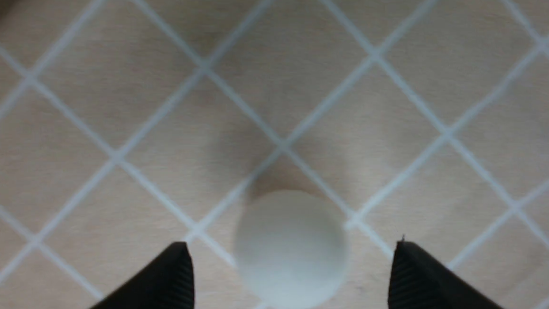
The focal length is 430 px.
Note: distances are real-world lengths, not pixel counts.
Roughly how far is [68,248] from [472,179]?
15.3 cm

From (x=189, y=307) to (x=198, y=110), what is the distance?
0.230 ft

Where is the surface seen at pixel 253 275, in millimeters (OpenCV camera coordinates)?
(-6, 37, 131)

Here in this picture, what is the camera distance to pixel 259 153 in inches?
6.16

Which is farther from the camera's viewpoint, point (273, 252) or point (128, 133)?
point (128, 133)

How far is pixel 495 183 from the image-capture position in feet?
0.52

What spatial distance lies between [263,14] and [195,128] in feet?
0.15

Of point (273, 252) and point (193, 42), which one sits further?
point (193, 42)

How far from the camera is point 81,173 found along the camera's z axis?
0.515 ft

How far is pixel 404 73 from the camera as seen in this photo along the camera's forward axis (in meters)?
0.15

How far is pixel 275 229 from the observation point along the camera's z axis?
0.13 meters

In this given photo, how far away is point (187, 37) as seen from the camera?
0.15 m

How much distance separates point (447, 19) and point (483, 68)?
0.072 feet

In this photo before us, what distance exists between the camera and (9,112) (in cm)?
15.3

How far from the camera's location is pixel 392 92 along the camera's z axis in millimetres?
154

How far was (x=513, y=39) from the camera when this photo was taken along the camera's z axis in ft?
0.50

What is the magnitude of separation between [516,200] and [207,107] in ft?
0.40

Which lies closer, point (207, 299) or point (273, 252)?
point (273, 252)

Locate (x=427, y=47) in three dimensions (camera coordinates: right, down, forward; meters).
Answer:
(0.054, -0.038, 0.152)

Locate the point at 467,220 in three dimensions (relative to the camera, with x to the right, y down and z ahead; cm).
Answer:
(7.3, 2.5, 16.1)

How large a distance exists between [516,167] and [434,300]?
0.313 ft
